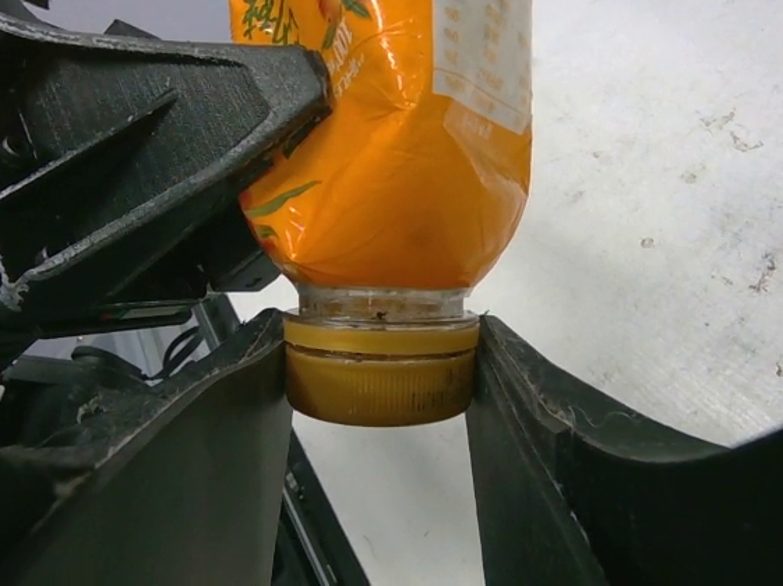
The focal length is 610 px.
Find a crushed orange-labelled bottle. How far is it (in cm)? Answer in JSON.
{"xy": [385, 203], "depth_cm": 10.6}
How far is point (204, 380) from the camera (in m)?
0.095
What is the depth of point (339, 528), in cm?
35.5
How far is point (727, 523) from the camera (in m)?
0.042
